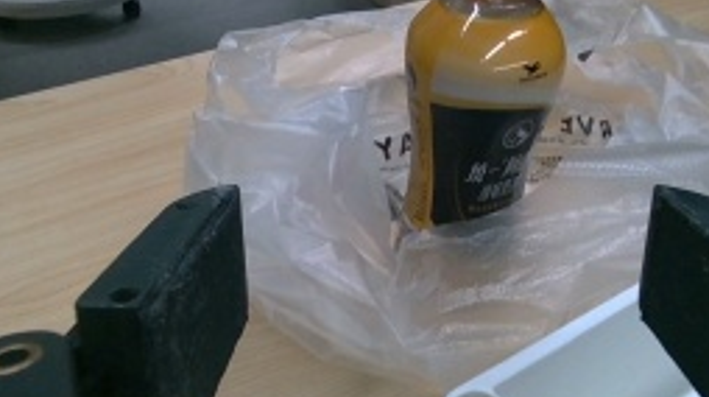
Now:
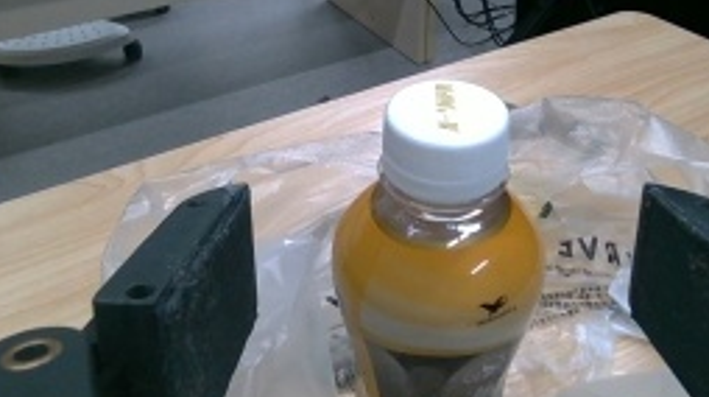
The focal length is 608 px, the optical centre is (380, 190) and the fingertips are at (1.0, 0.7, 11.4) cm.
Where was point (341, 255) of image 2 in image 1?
[416, 40]
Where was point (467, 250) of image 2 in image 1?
[515, 23]
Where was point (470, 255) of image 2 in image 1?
[517, 26]
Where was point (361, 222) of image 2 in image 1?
[433, 13]
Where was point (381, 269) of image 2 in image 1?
[449, 40]
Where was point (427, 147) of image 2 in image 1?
out of view
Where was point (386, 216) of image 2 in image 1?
[454, 5]
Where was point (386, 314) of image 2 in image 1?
[452, 73]
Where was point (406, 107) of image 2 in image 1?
out of view
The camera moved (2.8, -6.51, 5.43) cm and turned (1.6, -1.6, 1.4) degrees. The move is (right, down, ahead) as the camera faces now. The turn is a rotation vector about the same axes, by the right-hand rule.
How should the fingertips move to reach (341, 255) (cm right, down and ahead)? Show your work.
Match in image 1: (416, 40)
Lens distortion: small
Without the rotation = (416, 40) rotated by (-1.6, 1.6, -1.4) degrees = (429, 57)
Disparity in y = 57 - 255 = -198 px
Pixels from centre = 57 - 190 = -133 px
Depth = (focal length * move down - pixels from centre * move ahead) / disparity = (608 * (-6.51) - (-133) * 5.43) / (-198) = (-3958.08 - (-722.19)) / (-198) = -3235.89 / (-198) = 16.3 cm
Right of the camera = (x - centre x) * depth / focal length = (341 - 380) * 16.3 / 608 = -1.0 cm
Down from the camera = (y - centre y) * depth / focal length = (255 - 190) * 16.3 / 608 = 1.7 cm
Offset = (right, down, depth) - fingertips = (-1.0, 1.7, 16.3) - (1.0, 0.7, 11.4) = (-2.0, 1.0, 4.9) cm
Between the fingers? no
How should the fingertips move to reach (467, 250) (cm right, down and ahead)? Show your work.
Match in image 1: (515, 23)
Lens distortion: small
Without the rotation = (515, 23) rotated by (-1.6, 1.6, -1.4) degrees = (528, 37)
Disparity in y = 37 - 250 = -213 px
Pixels from centre = 37 - 190 = -153 px
Depth = (focal length * move down - pixels from centre * move ahead) / disparity = (608 * (-6.51) - (-153) * 5.43) / (-213) = (-3958.08 - (-830.79)) / (-213) = -3127.29 / (-213) = 14.7 cm
Right of the camera = (x - centre x) * depth / focal length = (467 - 380) * 14.7 / 608 = 2.1 cm
Down from the camera = (y - centre y) * depth / focal length = (250 - 190) * 14.7 / 608 = 1.5 cm
Offset = (right, down, depth) - fingertips = (2.1, 1.5, 14.7) - (1.0, 0.7, 11.4) = (1.1, 0.8, 3.3) cm
Between the fingers? no
